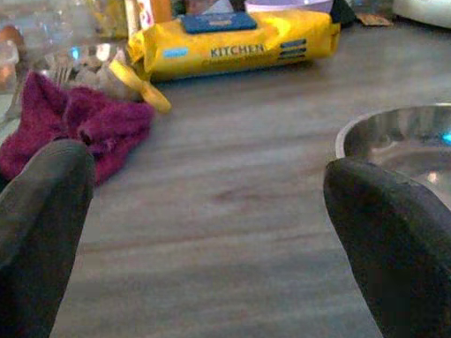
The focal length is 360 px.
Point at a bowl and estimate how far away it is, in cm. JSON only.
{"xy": [314, 4], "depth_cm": 50.3}
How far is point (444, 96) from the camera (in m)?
0.334
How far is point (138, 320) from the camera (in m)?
0.165
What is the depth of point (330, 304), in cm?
16.2
